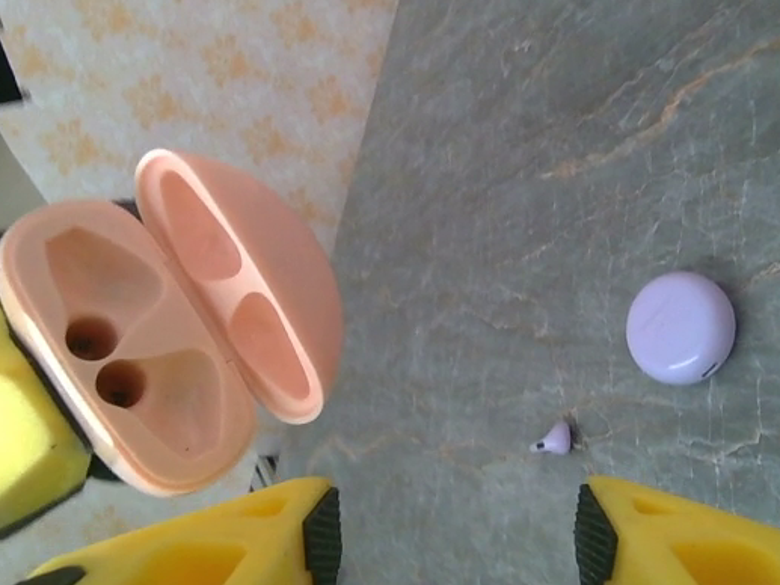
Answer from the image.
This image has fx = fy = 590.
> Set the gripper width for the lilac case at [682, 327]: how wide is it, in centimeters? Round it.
Just about 5 cm.
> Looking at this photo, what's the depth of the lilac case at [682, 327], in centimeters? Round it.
I'd say 25 cm.
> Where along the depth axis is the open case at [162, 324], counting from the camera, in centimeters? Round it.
The open case at [162, 324] sits about 9 cm away.
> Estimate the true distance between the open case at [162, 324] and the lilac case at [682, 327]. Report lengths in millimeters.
Just about 210 mm.
